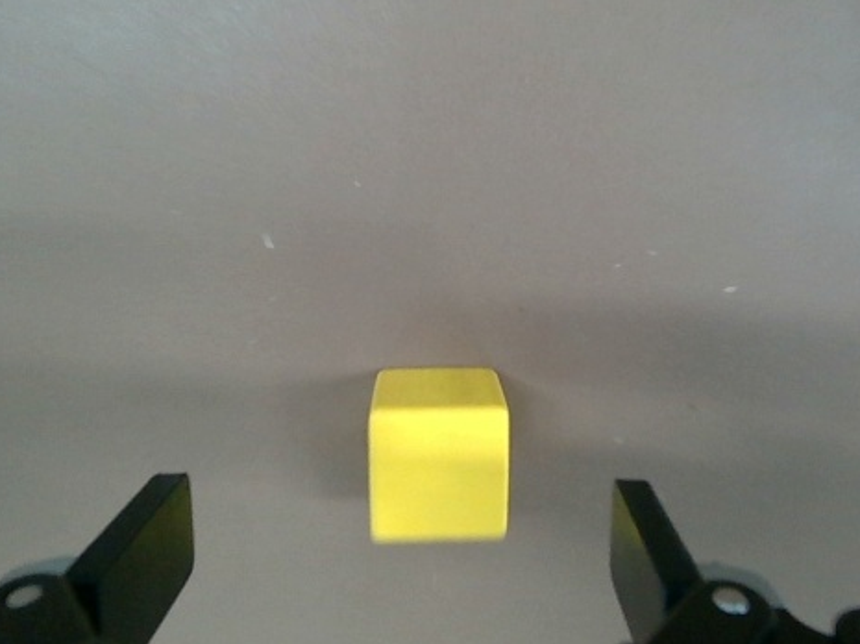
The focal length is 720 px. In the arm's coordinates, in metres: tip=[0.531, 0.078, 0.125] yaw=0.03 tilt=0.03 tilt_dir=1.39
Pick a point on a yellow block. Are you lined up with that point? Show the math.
Yellow block: at (437, 419)
Spot straight below the gripper: (425, 350)
Offset right in the image ≈ 0.006 m
Offset up in the image ≈ -0.010 m
Image right, in the arm's axes = (cos(yaw), sin(yaw)) = (cos(0.03), sin(0.03)) = (1.000, 0.030)
Image up, in the arm's axes = (-sin(yaw), cos(yaw)) = (-0.030, 1.000)
Move = offset right × image right + offset up × image up = 0.006 × (1.000, 0.030) + (-0.010) × (-0.030, 1.000) = (0.006, -0.010) m
Goal = tip + move = (0.531, 0.078) + (0.006, -0.010) = (0.537, 0.068) m
Distance to move = √(0.006² + (-0.010)²) = 0.012 m
Lined up (within 0.02 m)? 0.012 < 0.02, so yes
